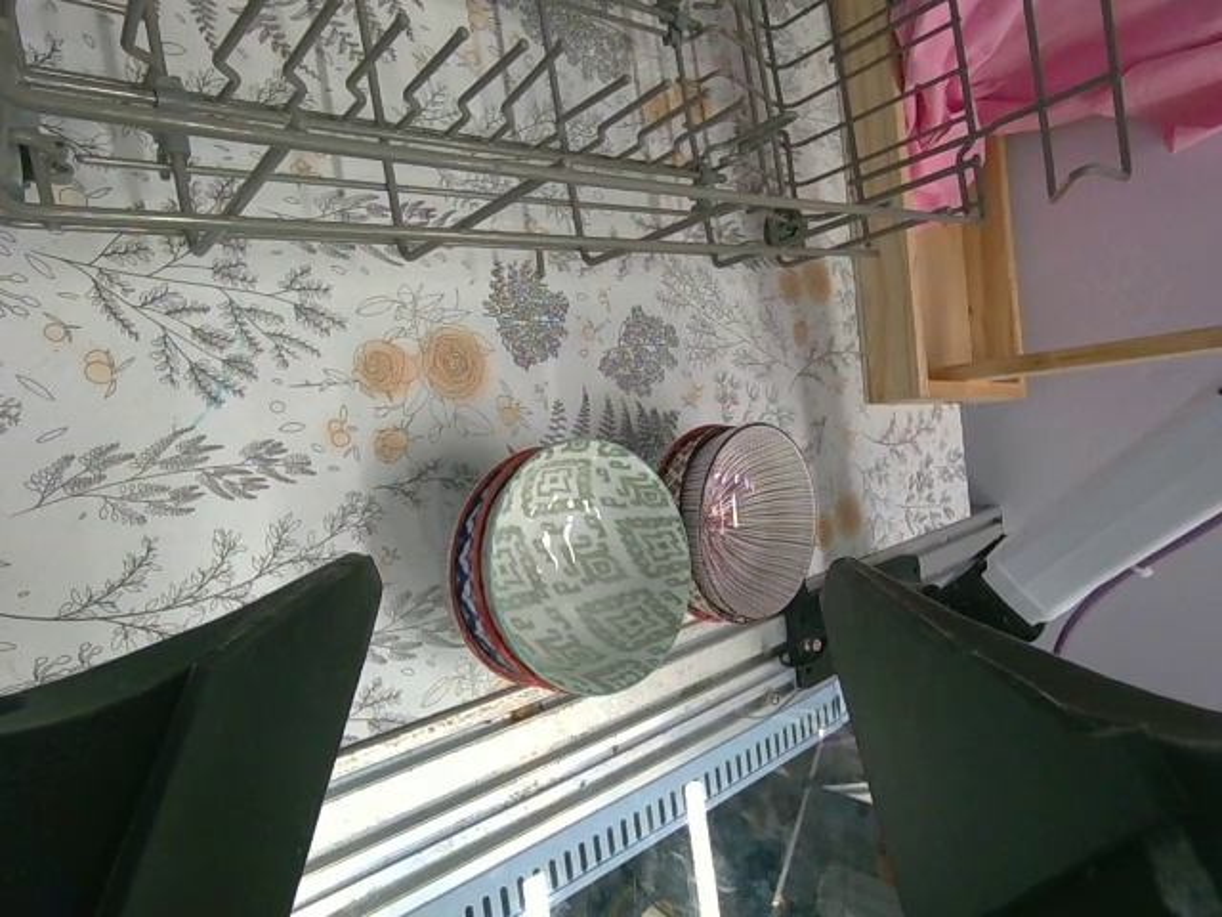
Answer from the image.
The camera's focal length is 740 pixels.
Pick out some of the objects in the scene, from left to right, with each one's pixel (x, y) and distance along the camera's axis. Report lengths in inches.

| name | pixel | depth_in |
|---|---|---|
| green patterned bowl | [587, 572] | 15.5 |
| metal dish rack | [720, 130] | 21.9 |
| striped bowl | [747, 499] | 18.7 |
| wooden frame | [940, 312] | 30.0 |
| pink cloth | [1169, 50] | 25.1 |

